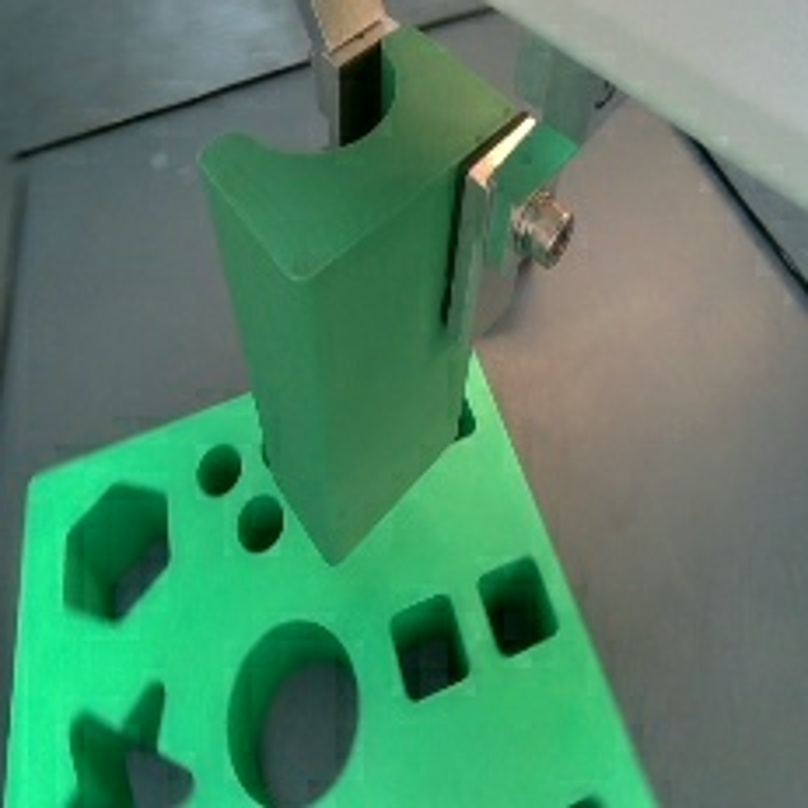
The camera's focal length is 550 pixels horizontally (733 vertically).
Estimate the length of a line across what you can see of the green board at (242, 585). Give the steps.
Real span ≈ 24.0 cm
Edge pixels: (22, 585), (564, 585)
Span in the image = 564 - 22 = 542 px
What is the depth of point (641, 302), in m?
0.36
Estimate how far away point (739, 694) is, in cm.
25.2
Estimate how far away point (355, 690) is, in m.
0.26
